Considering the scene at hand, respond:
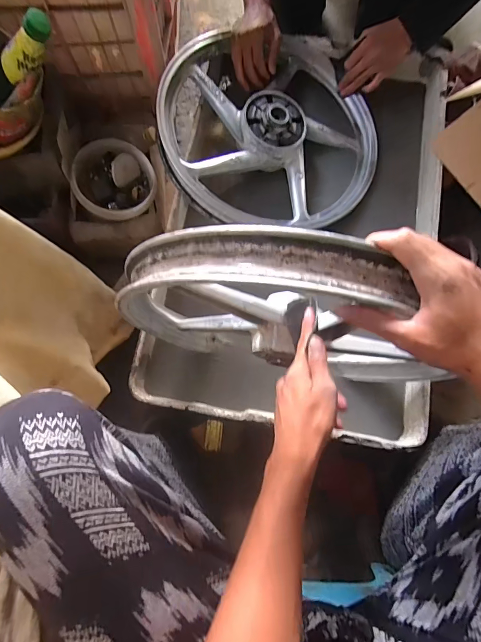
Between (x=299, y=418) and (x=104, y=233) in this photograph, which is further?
(x=104, y=233)

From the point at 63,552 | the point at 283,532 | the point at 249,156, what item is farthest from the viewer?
the point at 249,156

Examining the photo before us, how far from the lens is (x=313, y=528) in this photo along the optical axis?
27.34 inches

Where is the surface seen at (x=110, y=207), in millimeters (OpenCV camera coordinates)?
(-236, -206, 683)

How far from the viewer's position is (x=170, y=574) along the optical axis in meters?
0.32

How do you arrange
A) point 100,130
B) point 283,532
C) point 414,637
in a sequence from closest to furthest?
point 283,532 < point 414,637 < point 100,130

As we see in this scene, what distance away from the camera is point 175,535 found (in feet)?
1.12

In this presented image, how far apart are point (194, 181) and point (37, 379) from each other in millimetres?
429

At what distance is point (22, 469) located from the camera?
26.9 cm

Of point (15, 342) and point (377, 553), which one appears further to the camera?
point (377, 553)

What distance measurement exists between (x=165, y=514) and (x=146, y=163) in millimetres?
607

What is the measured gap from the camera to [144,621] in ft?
0.97

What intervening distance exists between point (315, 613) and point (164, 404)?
1.127 ft

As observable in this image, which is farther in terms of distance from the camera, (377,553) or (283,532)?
(377,553)

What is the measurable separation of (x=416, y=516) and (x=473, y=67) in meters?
0.90

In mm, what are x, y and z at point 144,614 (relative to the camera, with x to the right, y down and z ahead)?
(-76, 232, 297)

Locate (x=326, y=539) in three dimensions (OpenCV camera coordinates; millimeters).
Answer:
(155, 395, 680)

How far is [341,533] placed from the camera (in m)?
0.67

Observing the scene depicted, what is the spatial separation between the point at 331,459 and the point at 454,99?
72.4cm

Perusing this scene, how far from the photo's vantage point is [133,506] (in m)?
0.31

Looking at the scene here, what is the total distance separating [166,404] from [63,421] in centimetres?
33.1

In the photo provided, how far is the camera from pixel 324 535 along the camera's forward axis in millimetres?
684

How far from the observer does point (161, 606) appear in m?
0.31
